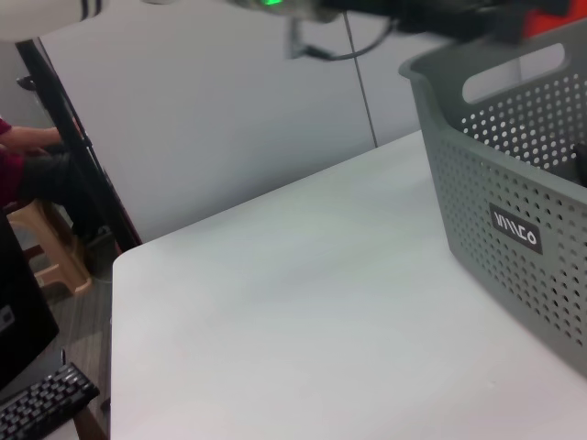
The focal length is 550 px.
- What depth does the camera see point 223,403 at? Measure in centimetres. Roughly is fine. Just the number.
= 47
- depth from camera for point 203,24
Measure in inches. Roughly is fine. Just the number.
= 29
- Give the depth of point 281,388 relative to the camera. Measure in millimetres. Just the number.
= 466
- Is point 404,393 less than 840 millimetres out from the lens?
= yes
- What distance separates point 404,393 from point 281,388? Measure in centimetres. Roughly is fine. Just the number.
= 11
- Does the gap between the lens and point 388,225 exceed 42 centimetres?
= yes
